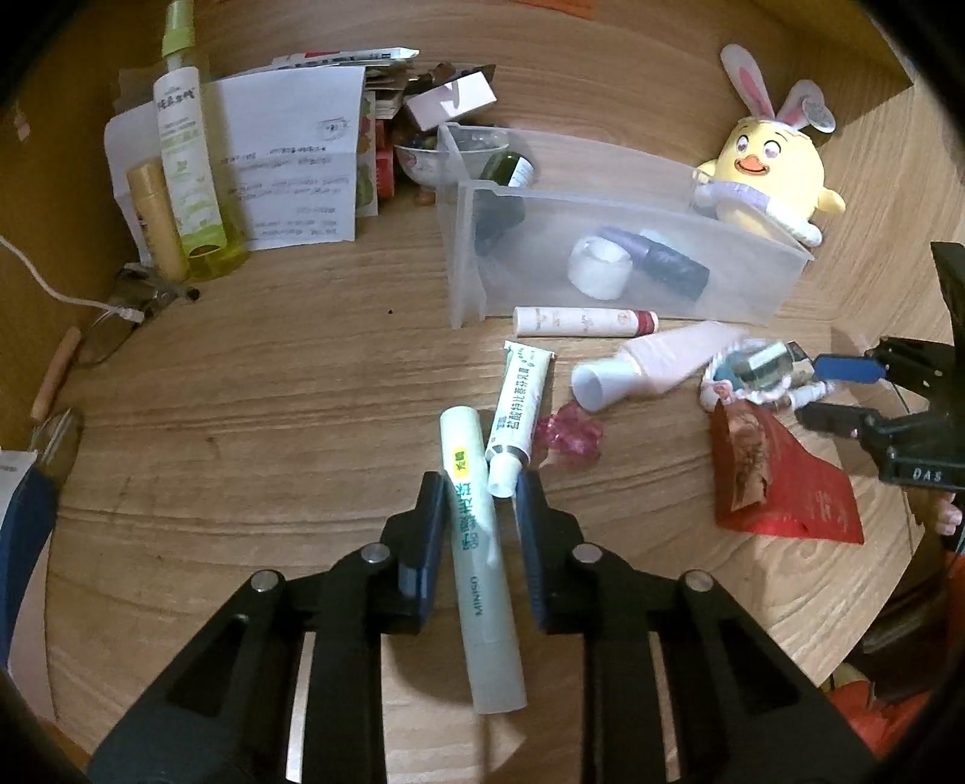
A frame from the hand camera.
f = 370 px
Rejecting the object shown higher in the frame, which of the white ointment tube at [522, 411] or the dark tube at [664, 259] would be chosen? the white ointment tube
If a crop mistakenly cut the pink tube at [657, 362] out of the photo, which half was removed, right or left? right
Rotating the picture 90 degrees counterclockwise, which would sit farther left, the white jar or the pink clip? the white jar
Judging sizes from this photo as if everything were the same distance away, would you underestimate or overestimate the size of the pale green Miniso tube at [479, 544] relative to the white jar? overestimate
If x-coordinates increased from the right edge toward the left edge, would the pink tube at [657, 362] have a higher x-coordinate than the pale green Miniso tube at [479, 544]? no
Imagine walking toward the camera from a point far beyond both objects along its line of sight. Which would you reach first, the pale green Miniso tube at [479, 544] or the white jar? the white jar
